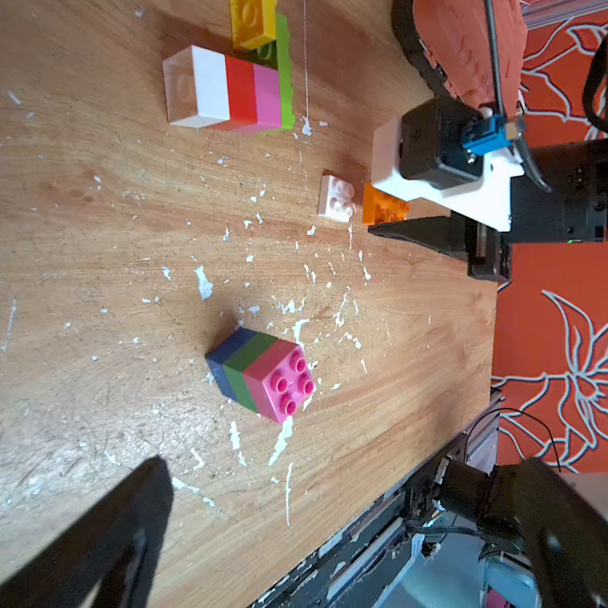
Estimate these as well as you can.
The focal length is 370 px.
The approach depth from the fingertips to the pale studded block located at <337, 190> is about 0.25 metres.
In this camera frame, the fingers aim at the lego located at <252, 1> once they move up.
The gripper's remaining advance to be level with the lego located at <252, 1> is 0.21 metres.
The side of the gripper that the lego located at <252, 1> is on is the left.
